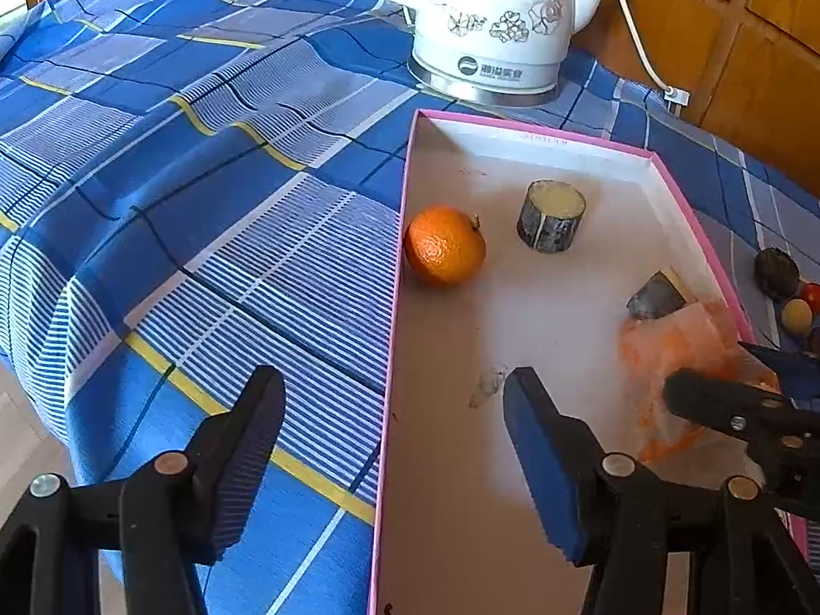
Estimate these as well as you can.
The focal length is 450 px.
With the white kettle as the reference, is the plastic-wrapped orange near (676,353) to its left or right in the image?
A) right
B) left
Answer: A
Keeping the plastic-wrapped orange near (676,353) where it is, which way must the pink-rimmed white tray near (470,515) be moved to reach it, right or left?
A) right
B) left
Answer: A
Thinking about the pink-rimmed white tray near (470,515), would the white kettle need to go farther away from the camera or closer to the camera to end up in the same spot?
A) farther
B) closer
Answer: B
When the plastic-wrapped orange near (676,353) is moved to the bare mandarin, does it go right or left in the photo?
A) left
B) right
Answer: A
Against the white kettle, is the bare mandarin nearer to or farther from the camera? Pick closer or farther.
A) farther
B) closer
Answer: B
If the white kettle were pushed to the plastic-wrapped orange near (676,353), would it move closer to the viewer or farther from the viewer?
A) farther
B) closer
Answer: B
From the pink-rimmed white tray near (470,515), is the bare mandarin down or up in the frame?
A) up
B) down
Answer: A
